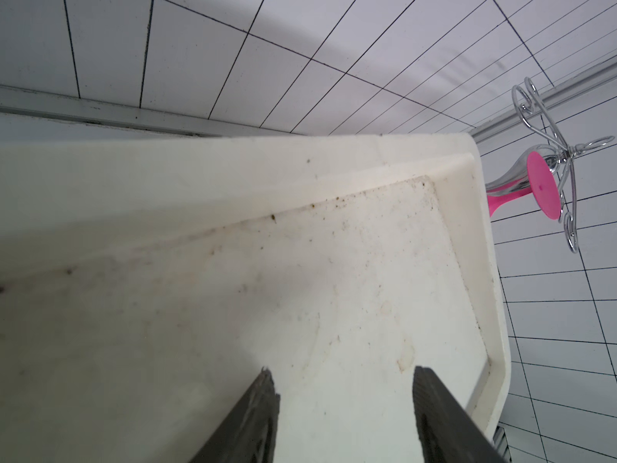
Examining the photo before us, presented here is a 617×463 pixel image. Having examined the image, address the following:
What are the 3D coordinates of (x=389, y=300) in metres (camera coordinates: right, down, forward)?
(0.047, 0.037, 0.144)

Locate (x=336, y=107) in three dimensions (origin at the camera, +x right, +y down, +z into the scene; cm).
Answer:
(4.8, -18.7, 41.8)

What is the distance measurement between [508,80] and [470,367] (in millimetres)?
481

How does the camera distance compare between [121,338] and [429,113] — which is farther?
[429,113]

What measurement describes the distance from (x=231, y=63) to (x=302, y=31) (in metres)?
0.086

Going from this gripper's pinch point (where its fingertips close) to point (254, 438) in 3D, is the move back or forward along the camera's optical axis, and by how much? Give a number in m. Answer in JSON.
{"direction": "back", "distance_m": 0.020}

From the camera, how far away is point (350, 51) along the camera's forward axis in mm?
312

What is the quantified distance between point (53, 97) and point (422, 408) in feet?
1.328

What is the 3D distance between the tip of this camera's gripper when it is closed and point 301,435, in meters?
0.029

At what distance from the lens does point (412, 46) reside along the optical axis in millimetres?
317

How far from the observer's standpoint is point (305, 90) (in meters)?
0.365

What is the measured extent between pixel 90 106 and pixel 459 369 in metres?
0.426

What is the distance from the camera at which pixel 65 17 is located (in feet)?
0.755

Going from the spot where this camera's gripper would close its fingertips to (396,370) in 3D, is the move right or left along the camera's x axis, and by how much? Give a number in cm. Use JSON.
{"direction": "right", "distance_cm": 3.7}

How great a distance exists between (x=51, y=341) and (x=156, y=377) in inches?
1.03

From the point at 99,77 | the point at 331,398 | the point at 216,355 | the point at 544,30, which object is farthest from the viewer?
the point at 544,30

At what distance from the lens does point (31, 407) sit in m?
0.071

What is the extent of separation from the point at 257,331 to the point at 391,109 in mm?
453

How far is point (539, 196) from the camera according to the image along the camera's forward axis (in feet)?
0.803

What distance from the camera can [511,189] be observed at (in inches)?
11.39

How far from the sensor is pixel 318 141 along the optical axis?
98 mm

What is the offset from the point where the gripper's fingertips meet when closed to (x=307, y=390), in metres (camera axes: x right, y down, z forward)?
(-0.012, 0.010, 0.013)

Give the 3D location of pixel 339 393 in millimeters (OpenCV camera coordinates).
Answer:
(15, 68, 115)

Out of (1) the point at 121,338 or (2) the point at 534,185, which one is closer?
(1) the point at 121,338

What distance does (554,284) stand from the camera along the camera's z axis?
510 mm

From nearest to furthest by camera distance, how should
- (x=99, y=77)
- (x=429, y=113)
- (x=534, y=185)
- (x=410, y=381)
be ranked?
(x=410, y=381) < (x=534, y=185) < (x=99, y=77) < (x=429, y=113)

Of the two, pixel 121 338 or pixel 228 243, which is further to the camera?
pixel 228 243
